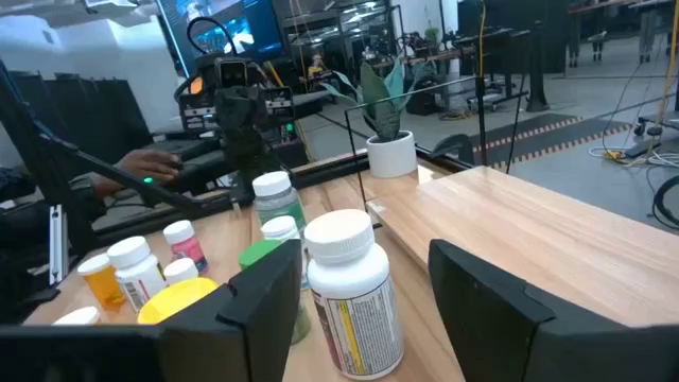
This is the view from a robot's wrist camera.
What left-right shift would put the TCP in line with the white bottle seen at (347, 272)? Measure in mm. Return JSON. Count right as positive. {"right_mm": -4}
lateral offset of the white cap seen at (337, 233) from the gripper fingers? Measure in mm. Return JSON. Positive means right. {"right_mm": -10}
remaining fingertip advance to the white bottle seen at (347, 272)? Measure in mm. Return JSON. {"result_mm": 111}
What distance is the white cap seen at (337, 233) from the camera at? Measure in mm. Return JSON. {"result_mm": 243}
